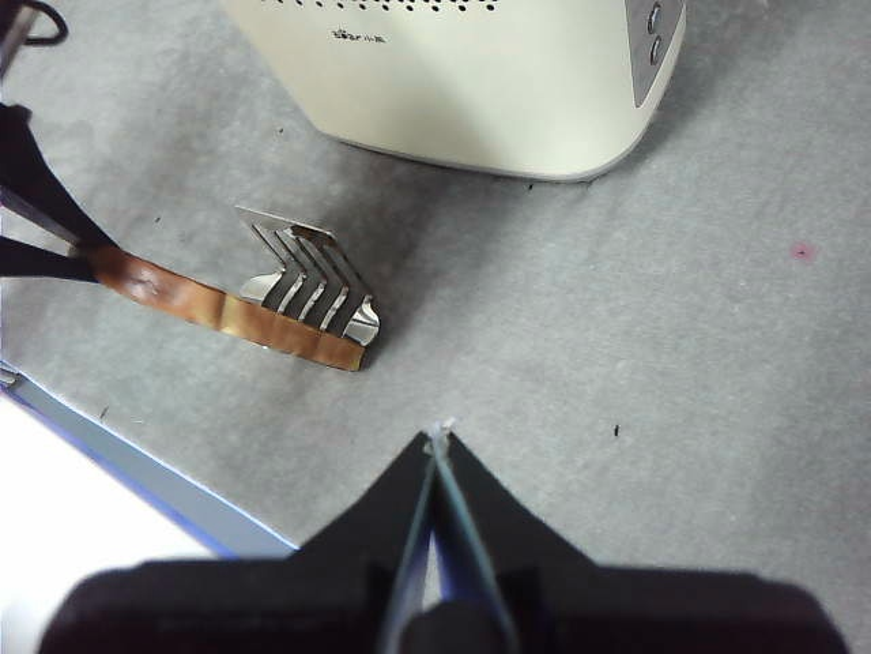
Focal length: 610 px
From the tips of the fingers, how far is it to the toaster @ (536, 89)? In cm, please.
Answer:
Close to 22 centimetres.
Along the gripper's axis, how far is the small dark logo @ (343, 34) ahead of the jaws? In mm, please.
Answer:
Around 230 millimetres to go.
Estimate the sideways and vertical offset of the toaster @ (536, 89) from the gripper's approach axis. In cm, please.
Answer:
Move 4 centimetres to the right and 7 centimetres up.
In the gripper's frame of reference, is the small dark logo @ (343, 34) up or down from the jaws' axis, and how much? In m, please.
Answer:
Move 0.10 metres up.
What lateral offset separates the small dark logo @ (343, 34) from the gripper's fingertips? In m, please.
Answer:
0.05 metres to the left, roughly.
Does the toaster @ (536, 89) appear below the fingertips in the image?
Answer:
No.
